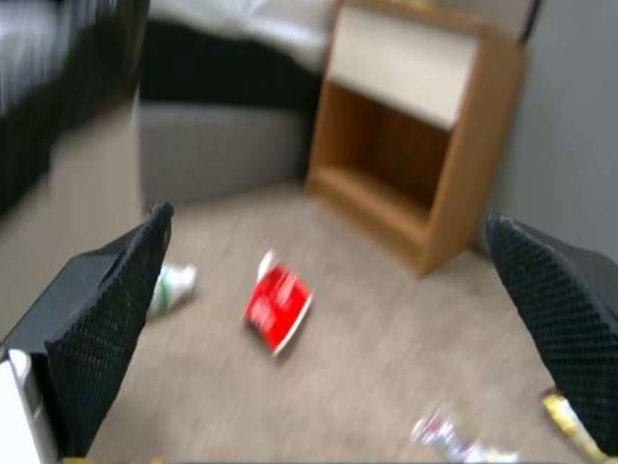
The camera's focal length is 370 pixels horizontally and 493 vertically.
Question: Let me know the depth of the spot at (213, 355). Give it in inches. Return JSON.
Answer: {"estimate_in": 19.5}

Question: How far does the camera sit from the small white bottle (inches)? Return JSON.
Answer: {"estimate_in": 21.8}

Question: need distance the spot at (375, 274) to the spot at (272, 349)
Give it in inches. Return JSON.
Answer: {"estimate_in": 12.8}

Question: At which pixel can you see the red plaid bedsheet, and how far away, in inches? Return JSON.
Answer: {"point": null, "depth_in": null}

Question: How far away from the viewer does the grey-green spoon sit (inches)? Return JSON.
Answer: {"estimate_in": null}

